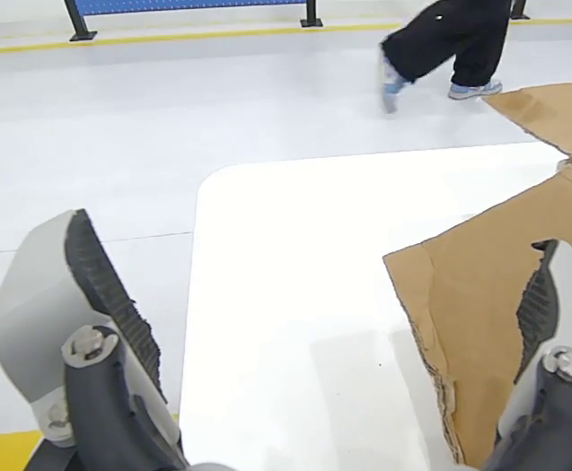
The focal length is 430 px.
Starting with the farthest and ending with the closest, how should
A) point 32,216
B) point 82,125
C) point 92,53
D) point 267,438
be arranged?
point 92,53 → point 82,125 → point 32,216 → point 267,438

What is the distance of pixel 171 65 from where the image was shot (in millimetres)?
2332

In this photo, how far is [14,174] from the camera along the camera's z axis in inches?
68.29

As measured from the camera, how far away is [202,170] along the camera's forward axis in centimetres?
168.1

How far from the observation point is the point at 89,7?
258.5 centimetres

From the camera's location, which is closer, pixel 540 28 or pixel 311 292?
pixel 311 292

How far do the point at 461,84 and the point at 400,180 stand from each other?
1.688 m

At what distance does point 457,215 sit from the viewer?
43.8 cm

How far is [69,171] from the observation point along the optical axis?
172.5cm

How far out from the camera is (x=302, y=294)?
1.225 ft

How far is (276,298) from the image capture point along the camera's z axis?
37.2 centimetres

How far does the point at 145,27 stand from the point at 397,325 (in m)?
2.895

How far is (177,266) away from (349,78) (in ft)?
4.531

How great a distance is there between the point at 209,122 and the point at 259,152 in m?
0.339

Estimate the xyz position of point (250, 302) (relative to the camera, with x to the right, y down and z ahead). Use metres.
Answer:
(-0.029, 0.057, 0.369)

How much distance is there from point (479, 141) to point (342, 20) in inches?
58.73

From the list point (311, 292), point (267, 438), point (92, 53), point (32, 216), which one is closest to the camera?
point (267, 438)

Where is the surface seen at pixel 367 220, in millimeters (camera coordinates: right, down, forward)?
(84, -15, 436)

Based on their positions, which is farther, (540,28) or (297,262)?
(540,28)

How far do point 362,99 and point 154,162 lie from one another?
0.989 m

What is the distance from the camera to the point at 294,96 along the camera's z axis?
205.5 centimetres

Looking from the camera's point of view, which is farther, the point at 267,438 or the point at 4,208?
the point at 4,208

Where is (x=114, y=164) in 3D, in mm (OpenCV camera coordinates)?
(-672, -279, 1742)
